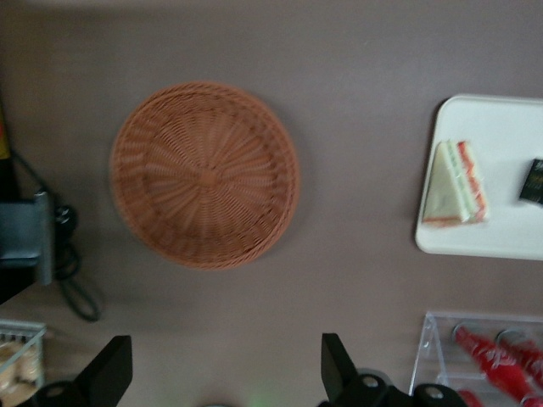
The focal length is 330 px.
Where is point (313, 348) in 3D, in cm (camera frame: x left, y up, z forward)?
(-7.8, -27.7, 64.8)

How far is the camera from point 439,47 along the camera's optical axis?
1.662 ft

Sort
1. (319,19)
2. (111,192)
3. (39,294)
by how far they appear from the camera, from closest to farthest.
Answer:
(319,19)
(111,192)
(39,294)

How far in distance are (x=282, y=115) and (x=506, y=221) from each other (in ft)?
1.425

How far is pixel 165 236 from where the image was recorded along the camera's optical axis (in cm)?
55.7

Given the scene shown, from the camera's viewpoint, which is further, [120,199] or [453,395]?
[120,199]

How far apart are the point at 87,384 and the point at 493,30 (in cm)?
64.7

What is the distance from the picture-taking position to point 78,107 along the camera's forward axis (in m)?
0.538

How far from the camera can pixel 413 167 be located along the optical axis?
1.820ft

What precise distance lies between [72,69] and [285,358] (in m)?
0.640

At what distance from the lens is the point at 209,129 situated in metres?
0.528

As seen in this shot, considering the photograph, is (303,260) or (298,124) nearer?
(298,124)

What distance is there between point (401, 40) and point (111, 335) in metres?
0.743

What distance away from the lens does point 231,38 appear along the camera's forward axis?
508 mm

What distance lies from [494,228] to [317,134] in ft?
1.171

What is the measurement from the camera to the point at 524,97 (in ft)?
1.716

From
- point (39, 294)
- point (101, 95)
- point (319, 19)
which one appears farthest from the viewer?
point (39, 294)

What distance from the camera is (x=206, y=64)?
1.699 ft

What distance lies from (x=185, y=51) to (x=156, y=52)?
4.6cm

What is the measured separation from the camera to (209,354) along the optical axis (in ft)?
2.150

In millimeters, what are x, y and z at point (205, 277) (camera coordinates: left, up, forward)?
(127, -130, 613)

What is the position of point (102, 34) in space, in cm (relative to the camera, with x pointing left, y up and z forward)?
(26.8, 27.1, 51.0)

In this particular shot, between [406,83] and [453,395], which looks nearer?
[453,395]
